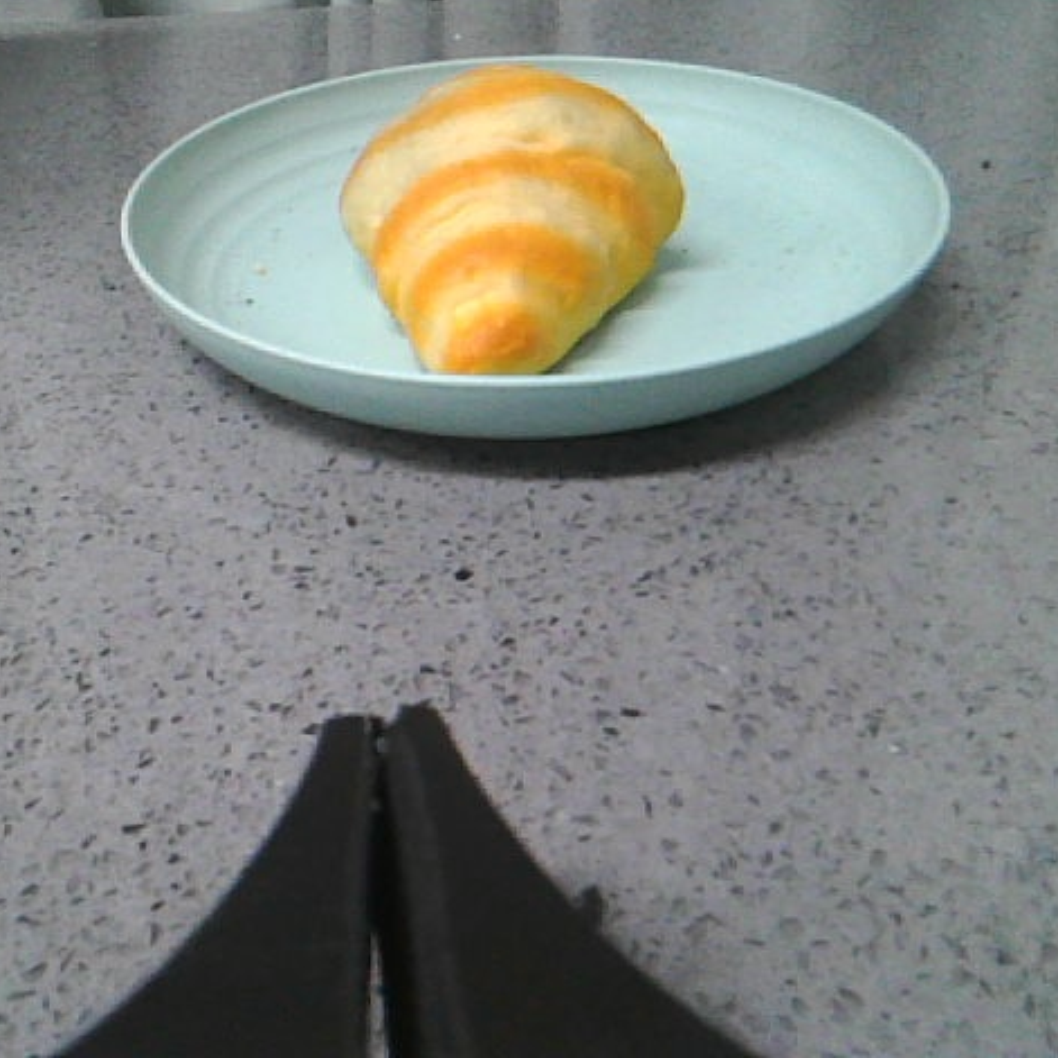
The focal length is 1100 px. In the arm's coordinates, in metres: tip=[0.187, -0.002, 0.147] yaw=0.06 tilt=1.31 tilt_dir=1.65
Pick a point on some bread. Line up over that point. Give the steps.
Bread: at (517, 205)
Going straight down, the gripper lands at: (433, 1007)
Gap right in the picture ≈ 0.030 m
Gap up in the picture ≈ 0.157 m
Picture right, in the arm's axes = (cos(yaw), sin(yaw)) = (cos(0.06), sin(0.06)) = (0.998, 0.060)
Picture up, in the arm's axes = (-sin(yaw), cos(yaw)) = (-0.060, 0.998)
Move = gap right · picture right + gap up · picture up = 0.030 · (0.998, 0.060) + 0.157 · (-0.060, 0.998) = (0.021, 0.158) m
Goal = tip + move = (0.187, -0.002) + (0.021, 0.158) = (0.208, 0.156) m
Distance to move = √(0.021² + 0.158²) = 0.159 m
Lined up before moving (within 0.02 m)? 0.159 ≥ 0.02, so no
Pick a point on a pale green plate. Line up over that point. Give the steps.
Pale green plate: at (789, 250)
Going straight down, the gripper lands at: (433, 1007)
Gap right in the picture ≈ 0.104 m
Gap up in the picture ≈ 0.191 m
Picture right, in the arm's axes = (cos(yaw), sin(yaw)) = (cos(0.06), sin(0.06)) = (0.998, 0.060)
Picture up, in the arm's axes = (-sin(yaw), cos(yaw)) = (-0.060, 0.998)
Move = gap right · picture right + gap up · picture up = 0.104 · (0.998, 0.060) + 0.191 · (-0.060, 0.998) = (0.092, 0.197) m
Goal = tip + move = (0.187, -0.002) + (0.092, 0.197) = (0.279, 0.195) m
Distance to move = √(0.092² + 0.197²) = 0.217 m
Lined up before moving (within 0.02 m)? 0.217 ≥ 0.02, so no
